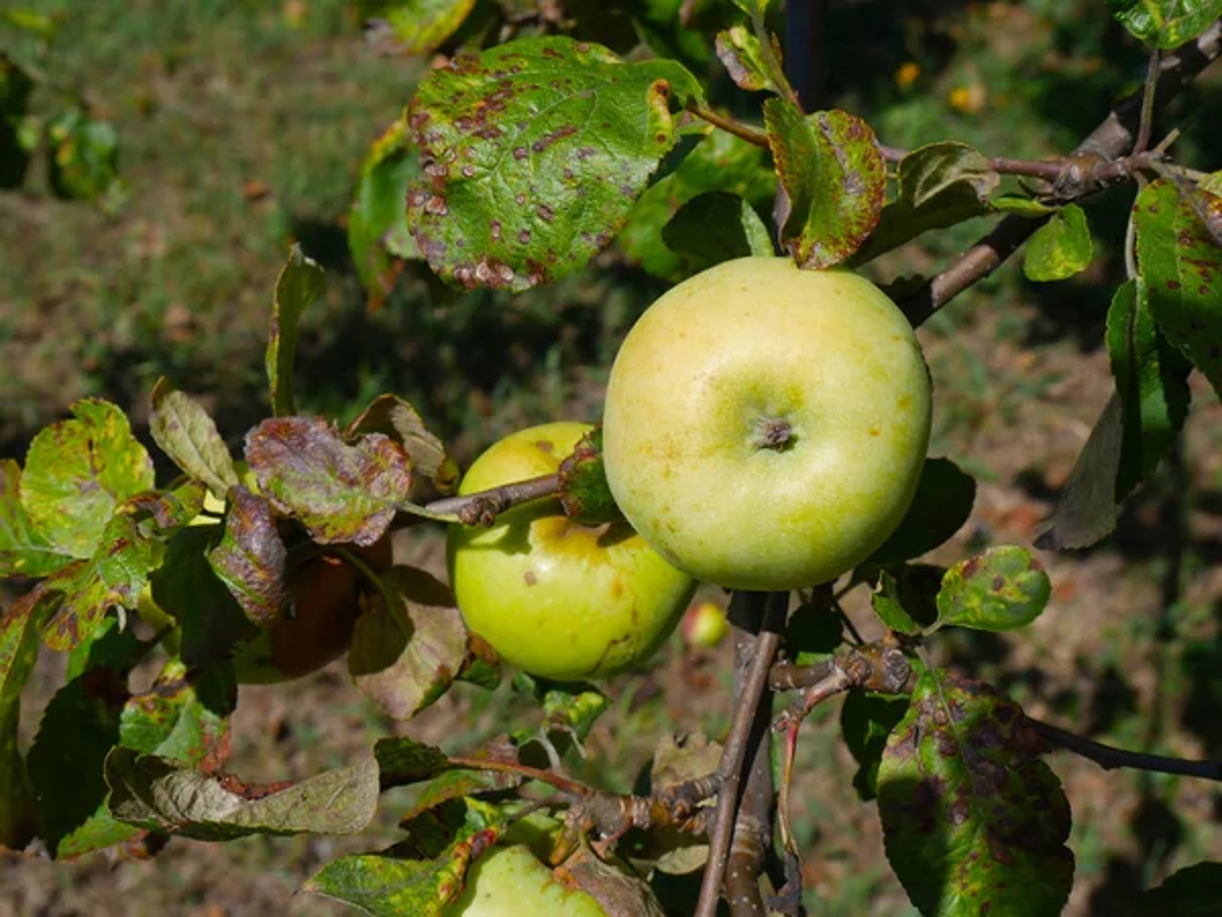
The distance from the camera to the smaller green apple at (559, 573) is 52.3 centimeters.
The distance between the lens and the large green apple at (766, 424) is 45.0 centimeters.
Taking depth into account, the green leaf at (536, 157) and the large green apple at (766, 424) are 8.1 centimeters apart.
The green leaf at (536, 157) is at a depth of 44.1 centimeters.
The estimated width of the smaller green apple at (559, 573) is 6.9 centimeters.
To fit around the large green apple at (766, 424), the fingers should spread 7.6 centimeters.
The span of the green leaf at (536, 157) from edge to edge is 5.4 centimeters.
